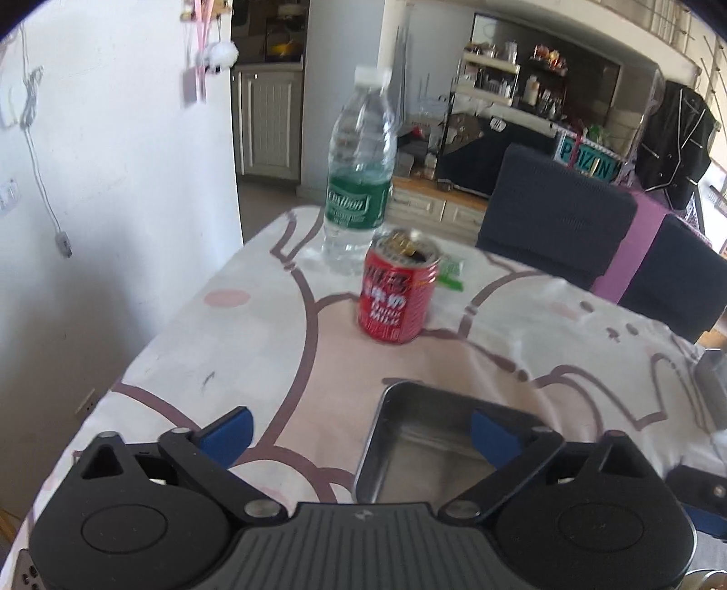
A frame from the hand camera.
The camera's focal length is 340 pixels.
Prompt: Determine the physical width of the red drink can.
A) 3 cm
B) 6 cm
Response: B)

Prompt: need distance the red drink can near (400, 290) to the small rectangular steel tray near (422, 449)
A) 13 cm
B) 6 cm
Response: A)

Prompt: real length of the red drink can?
A) 7 cm
B) 11 cm
Response: B)

